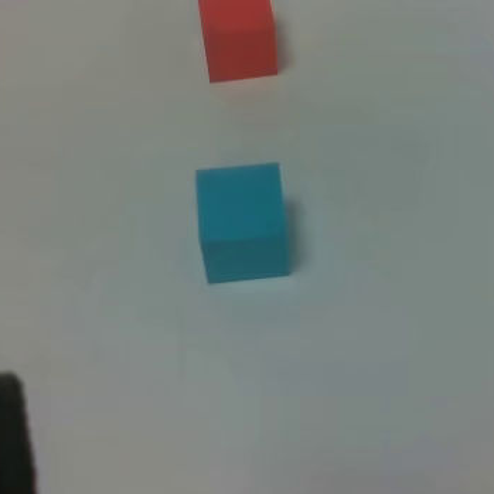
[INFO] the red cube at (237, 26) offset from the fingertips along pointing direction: 383 mm.
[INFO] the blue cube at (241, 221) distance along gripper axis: 263 mm.
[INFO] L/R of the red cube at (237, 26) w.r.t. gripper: Left.
